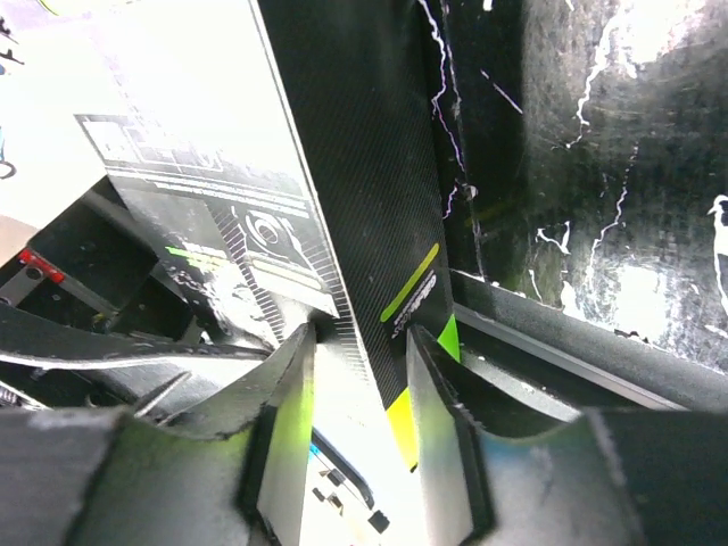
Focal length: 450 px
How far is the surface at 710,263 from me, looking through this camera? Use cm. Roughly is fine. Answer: 10
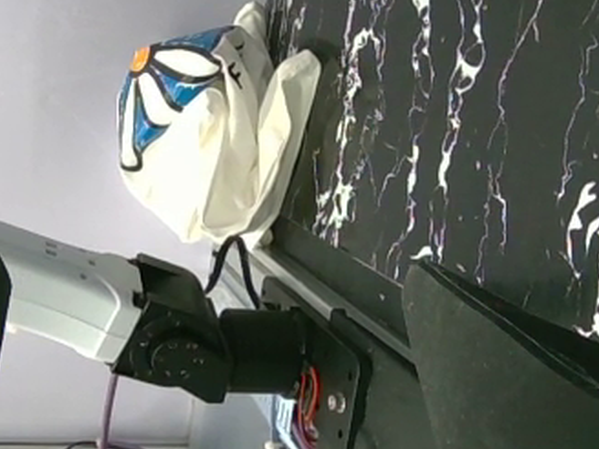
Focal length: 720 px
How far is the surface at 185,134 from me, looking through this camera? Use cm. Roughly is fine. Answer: 65
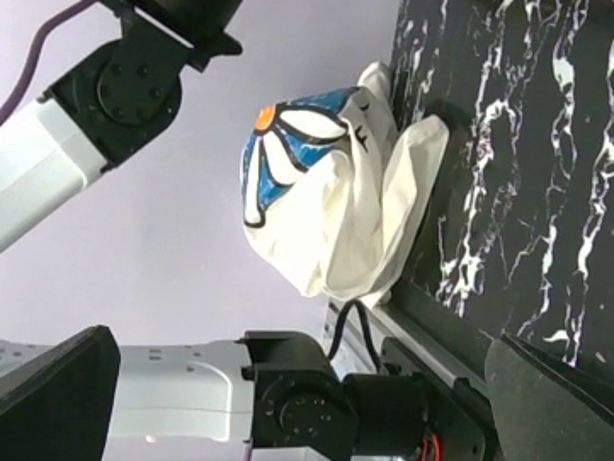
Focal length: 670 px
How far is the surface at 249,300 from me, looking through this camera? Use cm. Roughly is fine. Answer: 79
